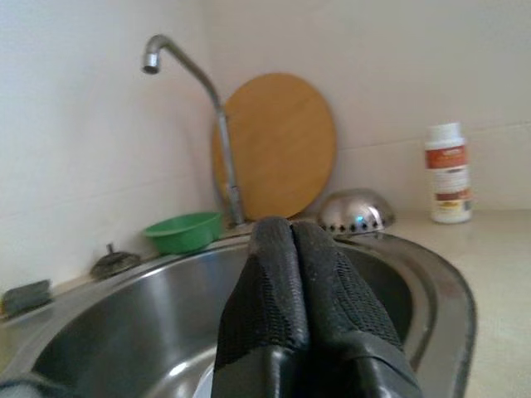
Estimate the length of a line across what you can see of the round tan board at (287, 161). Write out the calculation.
True span ≈ 27.7 cm
Opposite edges: (272, 74), (296, 213)
Span in pixels = sqrt((296 - 272)^2 + (213 - 74)^2) = 141 px
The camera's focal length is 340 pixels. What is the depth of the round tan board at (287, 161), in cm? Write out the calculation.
Distance from the camera = focal length * true span / span in pixels = 340 * 27.7 / 141 = 66.8 cm
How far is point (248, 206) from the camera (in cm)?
68.1
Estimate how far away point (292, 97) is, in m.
0.631
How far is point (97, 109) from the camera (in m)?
0.547
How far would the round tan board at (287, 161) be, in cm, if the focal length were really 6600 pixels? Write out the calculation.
Distance from the camera = focal length * true span / span in pixels = 6600 * 27.7 / 141 = 1296.6 cm
